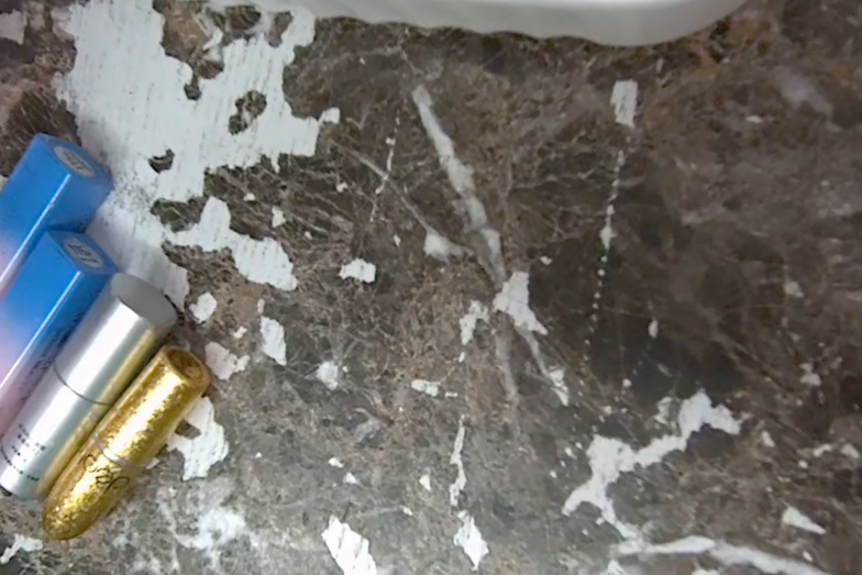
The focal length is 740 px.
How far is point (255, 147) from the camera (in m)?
0.228
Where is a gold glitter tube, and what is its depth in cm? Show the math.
Location: (125, 445)
Opposite edges: (51, 538), (194, 356)
Span in the image = √((194 - 51)² + (538 - 356)²) = 231 px
True span ≈ 7.4 cm
Depth = focal length × true span / span in the image = 740 × 7.4 / 231 = 23.7 cm
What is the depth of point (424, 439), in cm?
21.9
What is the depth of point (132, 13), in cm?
23.7
